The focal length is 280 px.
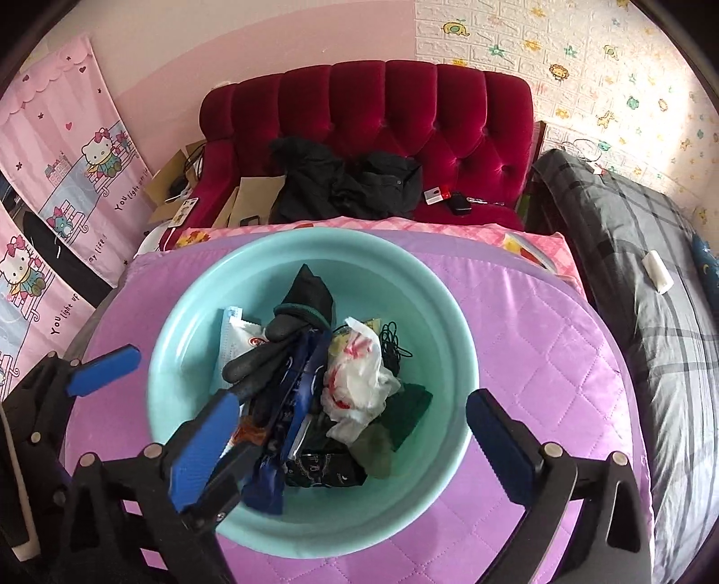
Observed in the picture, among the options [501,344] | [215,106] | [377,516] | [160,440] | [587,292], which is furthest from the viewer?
[215,106]

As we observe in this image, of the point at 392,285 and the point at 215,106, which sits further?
the point at 215,106

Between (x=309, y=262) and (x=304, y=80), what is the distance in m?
0.87

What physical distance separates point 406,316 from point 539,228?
3.890 ft

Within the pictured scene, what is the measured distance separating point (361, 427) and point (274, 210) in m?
0.75

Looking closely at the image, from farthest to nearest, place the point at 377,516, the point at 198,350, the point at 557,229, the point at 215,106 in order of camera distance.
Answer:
the point at 557,229, the point at 215,106, the point at 198,350, the point at 377,516

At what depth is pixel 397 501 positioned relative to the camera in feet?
0.48

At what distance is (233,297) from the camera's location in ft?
0.86

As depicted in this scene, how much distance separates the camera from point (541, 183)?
0.91 meters

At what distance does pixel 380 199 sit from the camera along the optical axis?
761 millimetres

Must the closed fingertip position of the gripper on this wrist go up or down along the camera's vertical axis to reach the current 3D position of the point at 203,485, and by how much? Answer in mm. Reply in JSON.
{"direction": "down", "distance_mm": 24}

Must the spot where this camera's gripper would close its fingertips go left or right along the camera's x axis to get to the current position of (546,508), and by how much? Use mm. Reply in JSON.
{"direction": "right", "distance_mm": 48}

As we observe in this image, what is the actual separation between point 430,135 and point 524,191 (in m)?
0.60

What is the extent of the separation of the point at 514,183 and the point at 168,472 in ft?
3.82

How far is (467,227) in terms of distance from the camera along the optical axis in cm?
38.7

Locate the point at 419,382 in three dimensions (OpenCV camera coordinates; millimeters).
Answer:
(56, 61, 230)

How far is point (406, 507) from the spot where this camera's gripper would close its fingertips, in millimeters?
89

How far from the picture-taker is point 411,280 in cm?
22.2

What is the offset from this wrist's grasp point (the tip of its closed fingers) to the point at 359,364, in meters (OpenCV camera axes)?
(0.002, 0.000, 0.062)

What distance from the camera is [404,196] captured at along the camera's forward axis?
81.7 cm

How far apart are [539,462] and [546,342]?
25.4 cm

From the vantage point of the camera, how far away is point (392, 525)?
0.13m

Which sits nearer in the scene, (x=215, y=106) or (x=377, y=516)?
(x=377, y=516)

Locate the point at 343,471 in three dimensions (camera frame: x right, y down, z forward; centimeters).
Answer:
(-0.9, 12.9, 19.6)

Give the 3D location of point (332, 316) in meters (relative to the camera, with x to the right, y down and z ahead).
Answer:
(-0.022, 0.005, 0.271)

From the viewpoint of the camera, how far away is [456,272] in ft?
1.05

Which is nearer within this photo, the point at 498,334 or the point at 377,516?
the point at 377,516
